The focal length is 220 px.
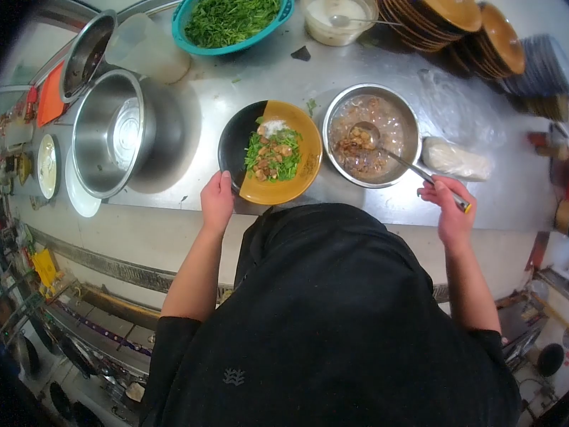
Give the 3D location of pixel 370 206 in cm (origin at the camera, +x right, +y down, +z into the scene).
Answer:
(22.6, -1.8, 54.5)

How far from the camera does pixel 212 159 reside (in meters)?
0.518

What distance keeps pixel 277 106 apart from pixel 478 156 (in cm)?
57.0

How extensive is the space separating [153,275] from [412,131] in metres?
1.960

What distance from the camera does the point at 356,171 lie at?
18.93 inches

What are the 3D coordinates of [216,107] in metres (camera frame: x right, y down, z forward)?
(-0.177, -0.263, 0.487)

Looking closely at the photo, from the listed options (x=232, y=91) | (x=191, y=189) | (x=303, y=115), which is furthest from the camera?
(x=191, y=189)

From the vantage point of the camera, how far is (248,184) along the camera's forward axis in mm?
475

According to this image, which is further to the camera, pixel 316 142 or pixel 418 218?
pixel 418 218

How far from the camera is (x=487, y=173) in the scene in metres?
0.440

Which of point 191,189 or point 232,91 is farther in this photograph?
point 191,189

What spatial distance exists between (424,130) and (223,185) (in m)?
0.537

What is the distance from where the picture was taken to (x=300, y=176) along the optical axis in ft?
1.549

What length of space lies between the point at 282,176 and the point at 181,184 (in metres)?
0.277

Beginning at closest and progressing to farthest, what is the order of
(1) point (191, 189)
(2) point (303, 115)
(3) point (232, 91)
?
(2) point (303, 115) → (3) point (232, 91) → (1) point (191, 189)

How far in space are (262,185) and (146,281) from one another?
5.653 ft

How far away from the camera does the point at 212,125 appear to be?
49.5 cm

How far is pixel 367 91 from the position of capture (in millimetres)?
417

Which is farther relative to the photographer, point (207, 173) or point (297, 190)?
point (207, 173)

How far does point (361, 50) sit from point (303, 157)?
341 millimetres

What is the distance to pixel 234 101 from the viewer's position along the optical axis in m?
0.487

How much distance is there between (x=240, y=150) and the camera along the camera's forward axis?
1.579 feet

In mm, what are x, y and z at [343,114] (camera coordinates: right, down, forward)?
(129, -223, 442)
